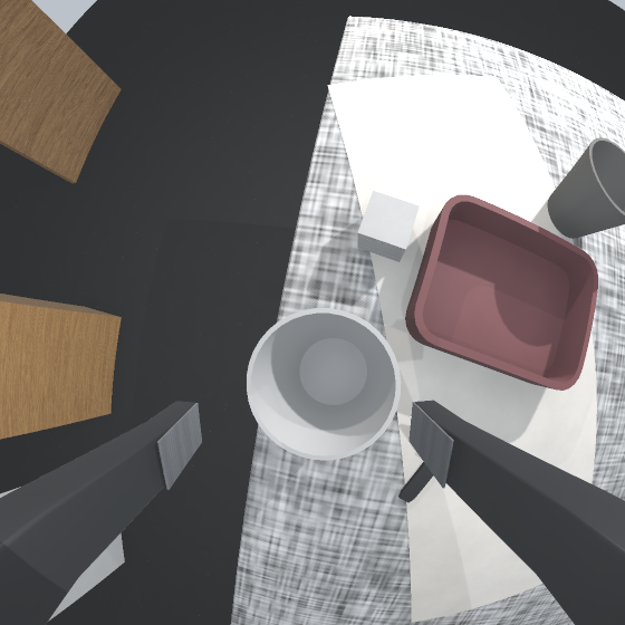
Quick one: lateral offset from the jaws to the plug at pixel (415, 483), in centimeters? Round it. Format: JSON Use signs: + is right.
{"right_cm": 10}
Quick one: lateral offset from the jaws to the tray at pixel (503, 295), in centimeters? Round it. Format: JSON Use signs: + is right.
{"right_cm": 18}
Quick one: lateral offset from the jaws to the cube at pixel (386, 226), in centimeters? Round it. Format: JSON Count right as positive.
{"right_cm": 6}
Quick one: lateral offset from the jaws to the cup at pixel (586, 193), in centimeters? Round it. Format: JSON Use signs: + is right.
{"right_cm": 23}
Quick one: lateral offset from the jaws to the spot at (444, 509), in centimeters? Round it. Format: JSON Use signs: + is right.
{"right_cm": 13}
